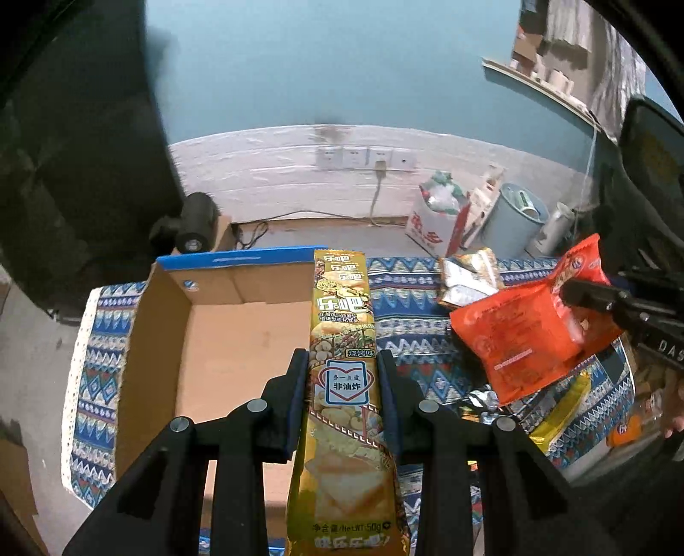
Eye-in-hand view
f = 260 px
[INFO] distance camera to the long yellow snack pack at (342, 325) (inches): 5.0
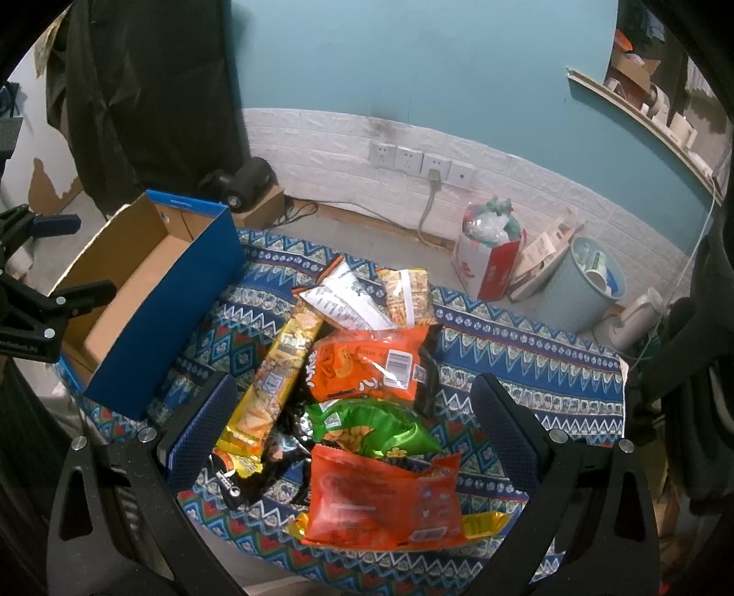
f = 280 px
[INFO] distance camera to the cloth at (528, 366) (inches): 13.0
